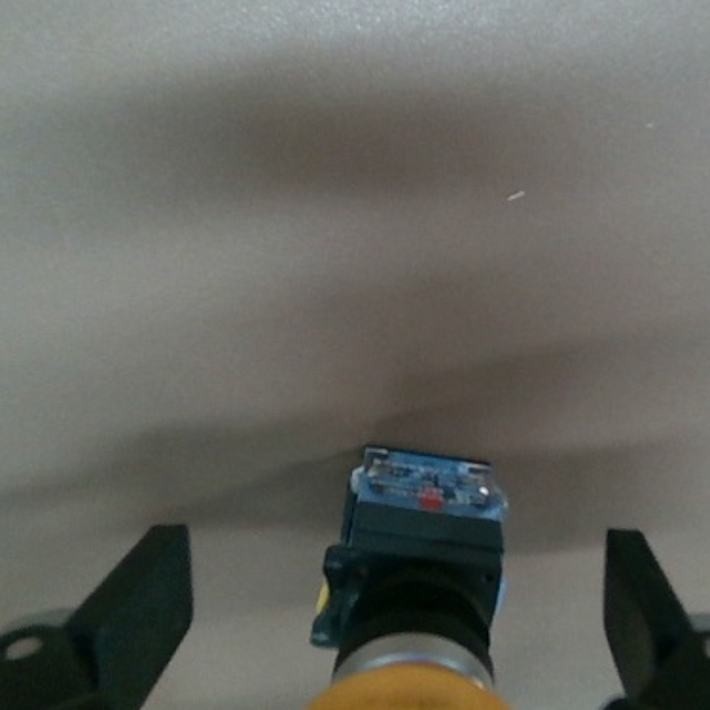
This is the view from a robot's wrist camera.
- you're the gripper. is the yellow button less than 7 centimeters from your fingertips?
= yep
